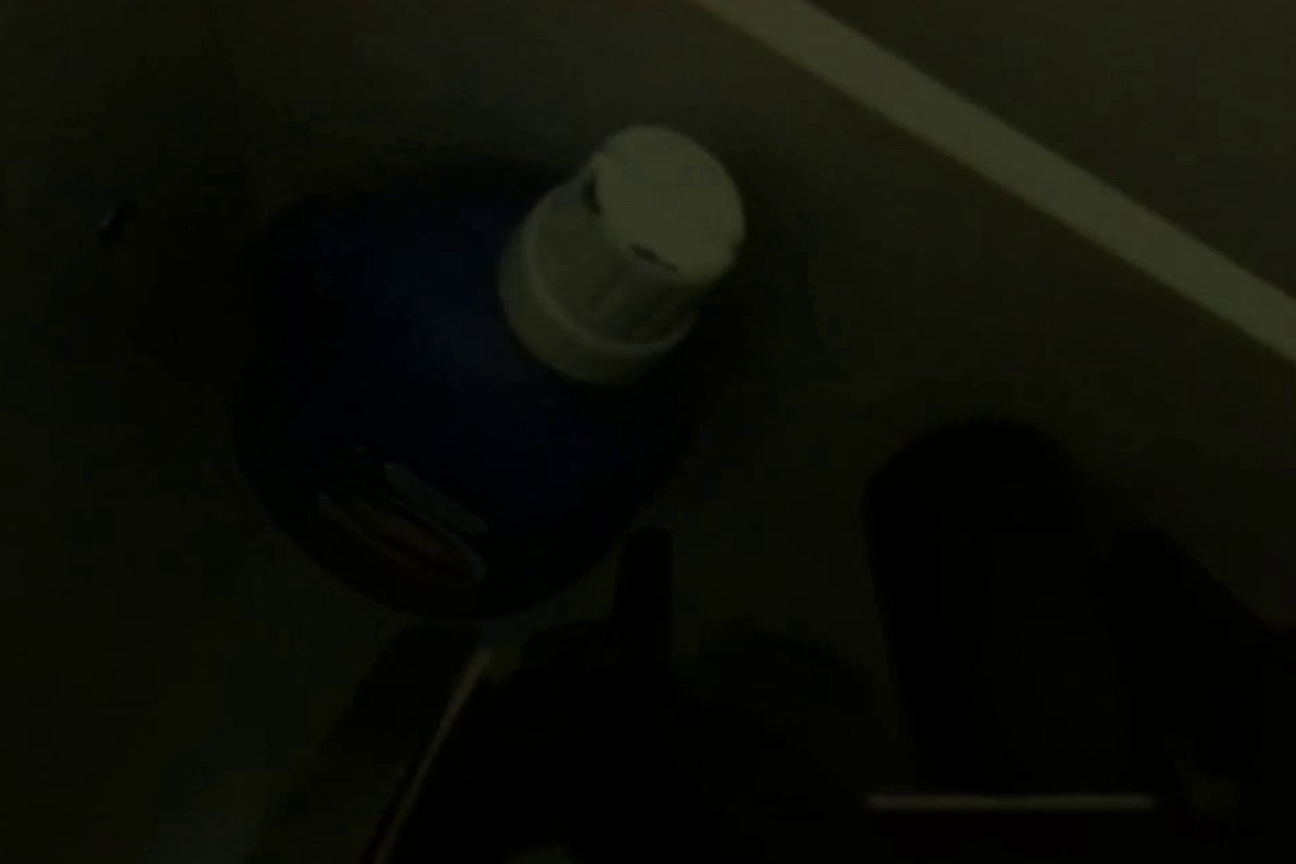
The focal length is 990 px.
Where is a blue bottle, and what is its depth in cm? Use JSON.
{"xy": [464, 419], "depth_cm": 13.7}
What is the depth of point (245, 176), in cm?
17.2
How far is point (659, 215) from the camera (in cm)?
11.9
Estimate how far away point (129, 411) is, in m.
0.185
